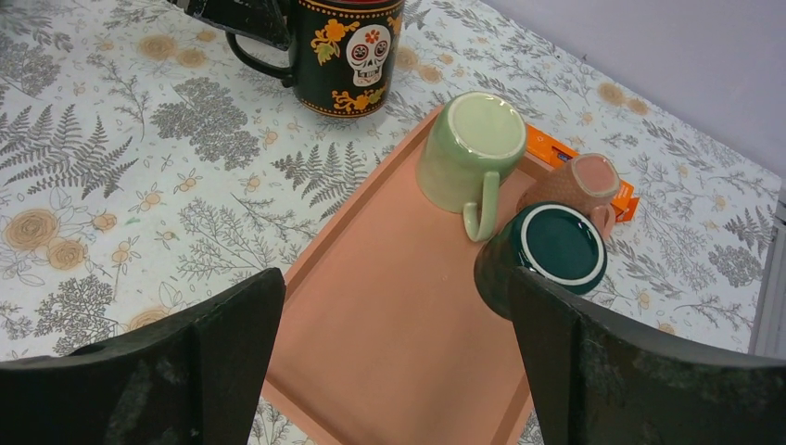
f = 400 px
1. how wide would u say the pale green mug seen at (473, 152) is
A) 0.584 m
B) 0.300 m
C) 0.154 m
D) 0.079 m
D
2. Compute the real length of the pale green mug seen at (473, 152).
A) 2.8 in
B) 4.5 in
B
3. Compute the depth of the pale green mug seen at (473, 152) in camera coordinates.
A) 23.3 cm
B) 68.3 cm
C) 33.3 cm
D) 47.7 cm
C
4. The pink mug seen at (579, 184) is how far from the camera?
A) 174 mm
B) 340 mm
B
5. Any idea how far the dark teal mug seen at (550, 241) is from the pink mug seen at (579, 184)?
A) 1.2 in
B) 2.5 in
B
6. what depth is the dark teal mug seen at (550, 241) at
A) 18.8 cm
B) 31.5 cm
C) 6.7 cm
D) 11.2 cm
B
